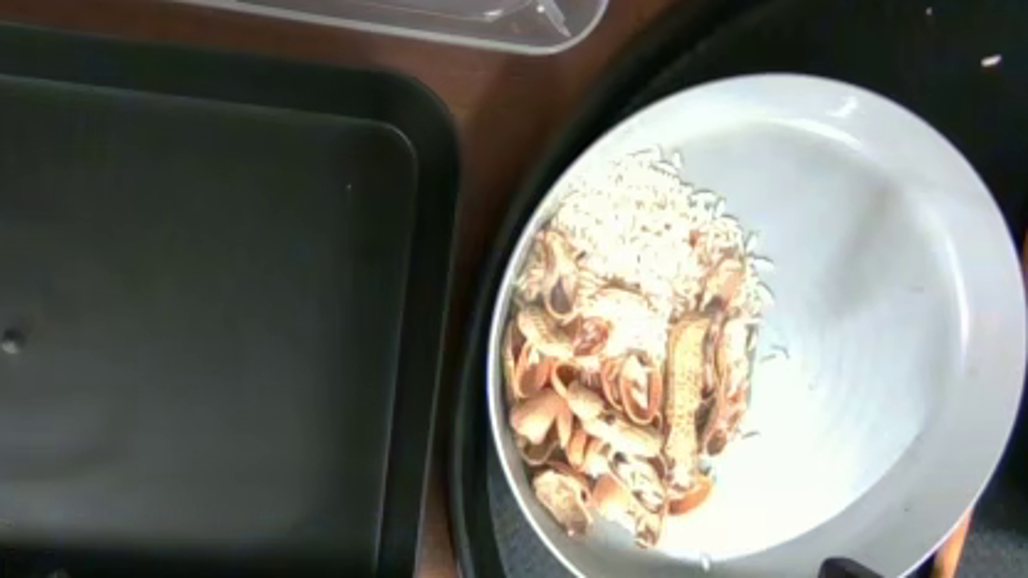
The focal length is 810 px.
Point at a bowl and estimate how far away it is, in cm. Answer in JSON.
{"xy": [853, 473], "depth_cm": 29.0}
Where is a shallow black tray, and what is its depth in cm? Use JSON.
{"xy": [58, 255], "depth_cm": 25.4}
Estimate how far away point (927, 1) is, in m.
0.272
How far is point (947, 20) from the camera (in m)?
0.273
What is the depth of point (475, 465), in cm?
26.6
